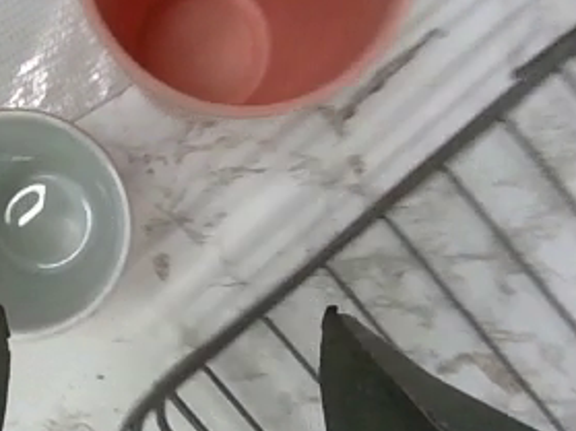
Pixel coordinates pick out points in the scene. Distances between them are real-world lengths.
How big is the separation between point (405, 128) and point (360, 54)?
0.136m

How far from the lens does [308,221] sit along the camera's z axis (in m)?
0.335

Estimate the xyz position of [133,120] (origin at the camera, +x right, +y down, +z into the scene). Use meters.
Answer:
(-0.062, -0.038, 0.320)

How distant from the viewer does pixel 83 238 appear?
316 mm

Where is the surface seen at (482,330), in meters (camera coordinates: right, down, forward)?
(0.079, 0.048, 0.350)

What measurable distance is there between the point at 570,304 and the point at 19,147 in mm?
236

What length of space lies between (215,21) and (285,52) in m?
0.036

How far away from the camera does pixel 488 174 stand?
13.79 inches

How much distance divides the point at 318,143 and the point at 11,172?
0.407 feet

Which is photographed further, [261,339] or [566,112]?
[566,112]

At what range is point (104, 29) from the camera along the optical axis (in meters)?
0.193

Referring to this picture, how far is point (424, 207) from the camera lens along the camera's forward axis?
345 mm

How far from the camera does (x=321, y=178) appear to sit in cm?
33.6

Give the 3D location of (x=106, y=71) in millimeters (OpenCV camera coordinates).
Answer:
(-73, -58, 317)

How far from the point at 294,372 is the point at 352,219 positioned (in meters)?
0.067

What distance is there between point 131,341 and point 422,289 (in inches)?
4.80

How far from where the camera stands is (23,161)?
0.289 m

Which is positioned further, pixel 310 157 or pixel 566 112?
pixel 566 112

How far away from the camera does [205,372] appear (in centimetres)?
32.4

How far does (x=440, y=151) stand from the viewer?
0.328m
